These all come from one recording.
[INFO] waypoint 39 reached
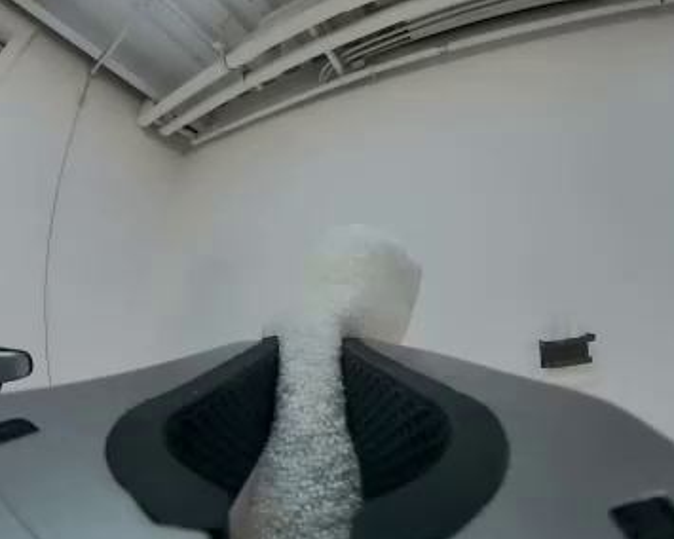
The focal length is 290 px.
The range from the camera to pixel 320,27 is 1.28 meters.
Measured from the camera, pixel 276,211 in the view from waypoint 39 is 1.71 meters away.
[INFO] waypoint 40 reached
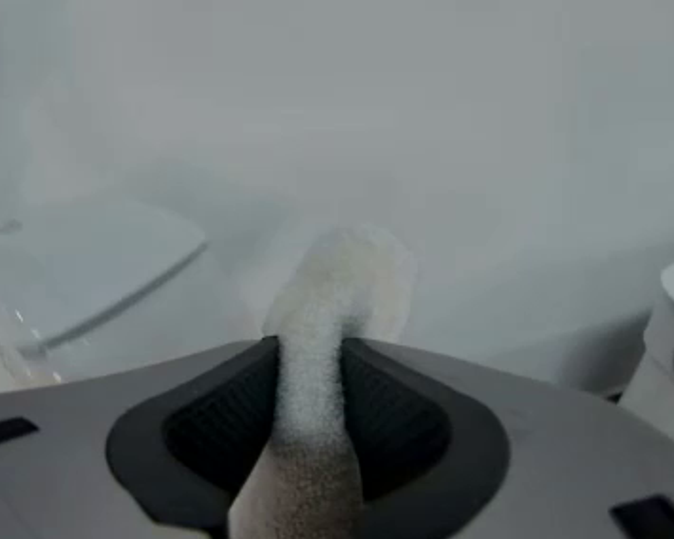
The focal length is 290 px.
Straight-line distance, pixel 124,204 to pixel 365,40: 0.48 meters.
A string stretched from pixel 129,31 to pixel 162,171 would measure 0.24 meters.
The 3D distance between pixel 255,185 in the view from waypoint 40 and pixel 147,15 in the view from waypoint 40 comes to 0.32 meters.
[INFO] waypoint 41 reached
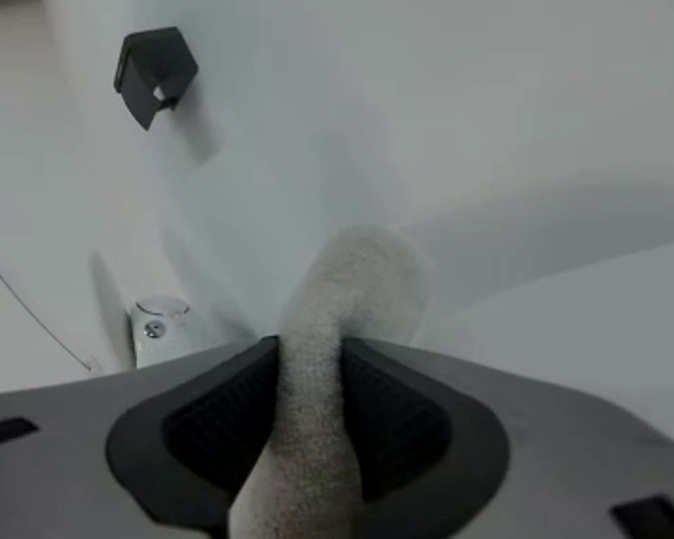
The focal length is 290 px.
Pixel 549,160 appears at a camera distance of 0.25 meters.
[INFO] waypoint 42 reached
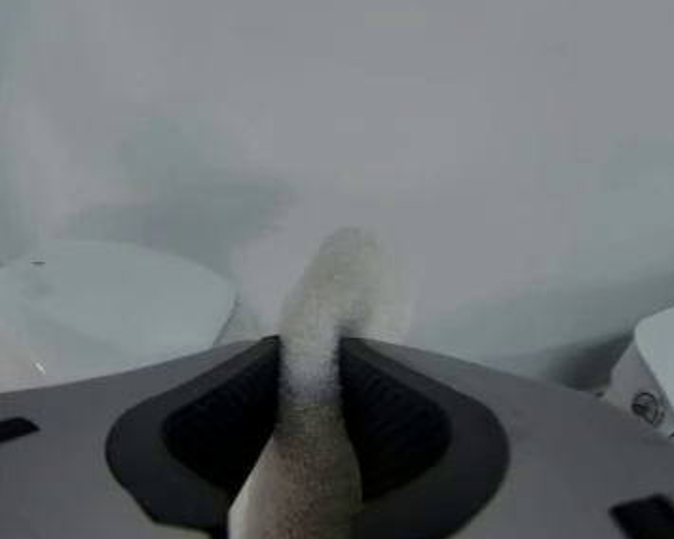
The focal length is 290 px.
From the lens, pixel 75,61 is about 0.28 meters away.
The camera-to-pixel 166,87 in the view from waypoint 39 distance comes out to 1.87 meters.
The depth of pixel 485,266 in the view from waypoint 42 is 0.44 meters.
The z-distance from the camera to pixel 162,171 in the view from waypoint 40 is 0.39 meters.
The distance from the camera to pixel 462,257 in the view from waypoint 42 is 0.43 meters.
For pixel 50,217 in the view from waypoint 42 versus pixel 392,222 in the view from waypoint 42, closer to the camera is pixel 392,222 in the view from waypoint 42.
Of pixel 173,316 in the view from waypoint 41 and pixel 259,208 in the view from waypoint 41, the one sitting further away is pixel 173,316 in the view from waypoint 41.
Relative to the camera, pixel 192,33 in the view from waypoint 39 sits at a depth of 1.48 meters.
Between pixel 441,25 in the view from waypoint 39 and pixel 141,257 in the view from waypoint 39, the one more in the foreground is pixel 441,25 in the view from waypoint 39.
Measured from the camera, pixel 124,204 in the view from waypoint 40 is 0.43 meters away.
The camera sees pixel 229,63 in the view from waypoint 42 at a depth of 0.29 meters.
